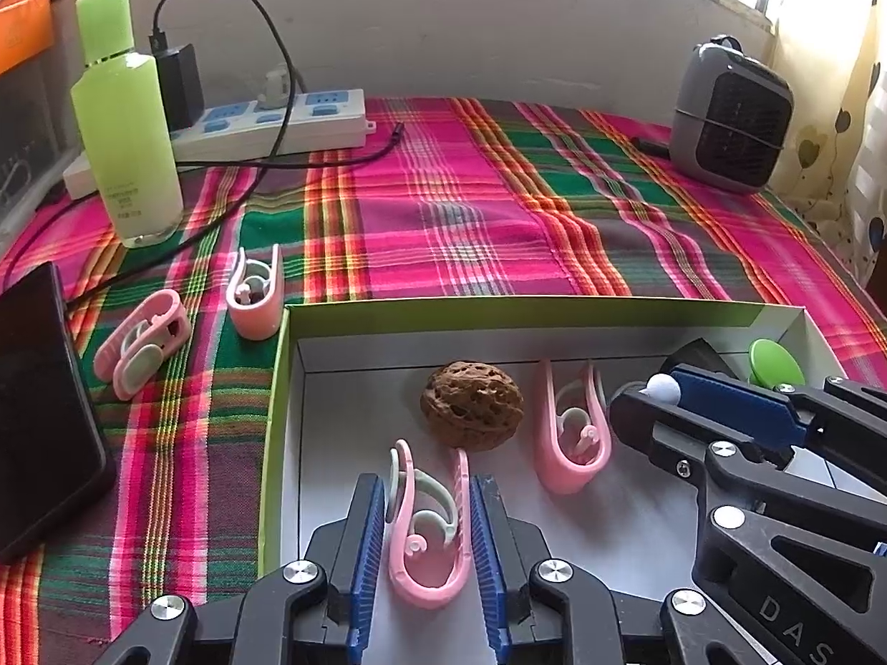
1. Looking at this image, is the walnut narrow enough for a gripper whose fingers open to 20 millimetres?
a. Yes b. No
b
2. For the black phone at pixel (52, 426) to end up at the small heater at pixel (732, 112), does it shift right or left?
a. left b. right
b
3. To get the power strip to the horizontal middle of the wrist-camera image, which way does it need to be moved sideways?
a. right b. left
a
